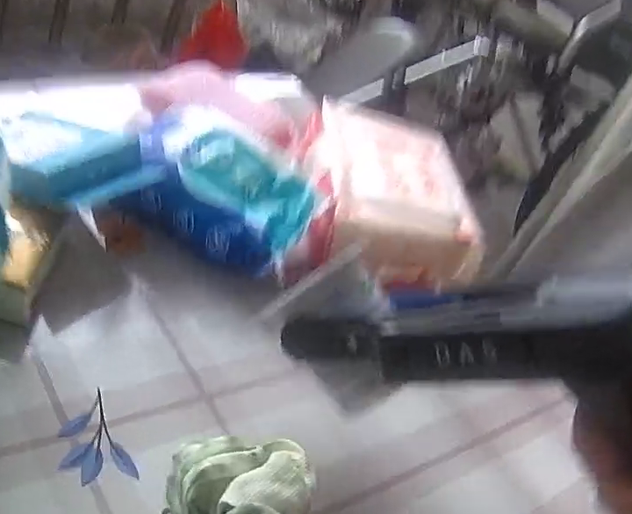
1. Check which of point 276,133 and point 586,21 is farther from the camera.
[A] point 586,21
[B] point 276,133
A
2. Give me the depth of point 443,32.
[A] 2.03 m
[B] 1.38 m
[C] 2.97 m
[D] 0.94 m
B
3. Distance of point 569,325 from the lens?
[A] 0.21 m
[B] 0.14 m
A
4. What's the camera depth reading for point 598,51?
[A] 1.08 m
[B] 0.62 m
A
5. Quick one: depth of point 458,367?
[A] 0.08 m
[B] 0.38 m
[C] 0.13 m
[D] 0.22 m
D
